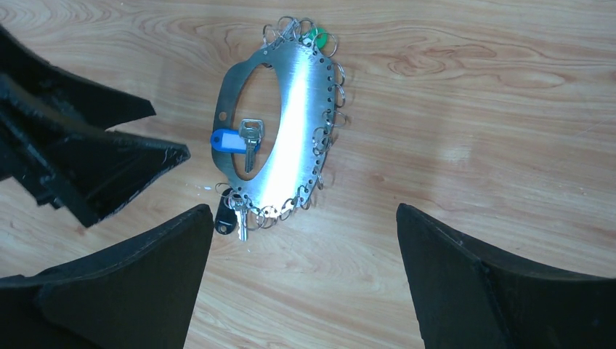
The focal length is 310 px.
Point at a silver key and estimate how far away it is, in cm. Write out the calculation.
Position in the image: (250, 126)
Opposite edges: (251, 119), (251, 170)
Size in pixels = 170 - 119 = 51 px
Real size: about 5.1 cm
Depth = focal length * real size / size in pixels = 310 * 5.1 / 51 = 31.0 cm
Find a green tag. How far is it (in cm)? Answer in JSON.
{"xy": [306, 38], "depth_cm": 28.9}
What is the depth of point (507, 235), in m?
0.244
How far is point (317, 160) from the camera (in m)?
0.289
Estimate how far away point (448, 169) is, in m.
0.257
